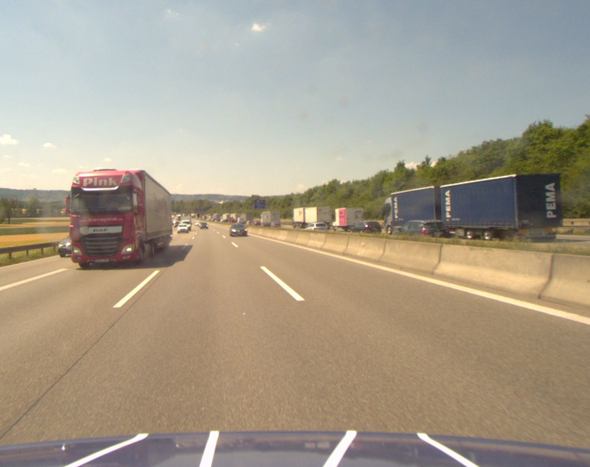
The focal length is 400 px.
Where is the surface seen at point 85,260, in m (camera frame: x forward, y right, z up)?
(13.83, -7.90, -0.99)

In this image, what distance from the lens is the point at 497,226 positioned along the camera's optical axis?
2834cm

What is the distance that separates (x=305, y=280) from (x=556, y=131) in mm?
59538

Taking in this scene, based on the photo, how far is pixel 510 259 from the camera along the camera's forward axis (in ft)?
30.6

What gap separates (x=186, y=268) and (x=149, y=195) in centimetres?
539

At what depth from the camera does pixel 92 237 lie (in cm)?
1387

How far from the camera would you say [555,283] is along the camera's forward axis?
8148 mm

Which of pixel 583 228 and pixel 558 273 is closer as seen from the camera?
pixel 558 273

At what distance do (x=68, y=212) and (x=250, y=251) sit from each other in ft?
34.6

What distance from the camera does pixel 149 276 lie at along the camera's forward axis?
1246 centimetres

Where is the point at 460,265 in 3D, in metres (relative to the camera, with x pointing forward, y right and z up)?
(10.82, 3.78, -0.76)

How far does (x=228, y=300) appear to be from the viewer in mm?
8578

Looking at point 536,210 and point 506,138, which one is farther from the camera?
point 506,138

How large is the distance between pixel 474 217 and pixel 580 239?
5749mm

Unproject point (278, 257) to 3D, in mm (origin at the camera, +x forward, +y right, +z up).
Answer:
(18620, -975, -1069)

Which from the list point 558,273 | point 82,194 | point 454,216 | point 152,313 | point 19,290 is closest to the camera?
point 152,313

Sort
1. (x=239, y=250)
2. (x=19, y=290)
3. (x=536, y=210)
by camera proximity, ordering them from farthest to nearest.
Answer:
(x=536, y=210) > (x=239, y=250) > (x=19, y=290)

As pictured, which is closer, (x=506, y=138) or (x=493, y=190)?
(x=493, y=190)

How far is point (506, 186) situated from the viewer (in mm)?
27211

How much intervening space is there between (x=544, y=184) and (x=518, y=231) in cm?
294

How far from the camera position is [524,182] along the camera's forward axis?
1034 inches

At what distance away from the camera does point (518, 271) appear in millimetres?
8977

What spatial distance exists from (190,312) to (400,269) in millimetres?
7795
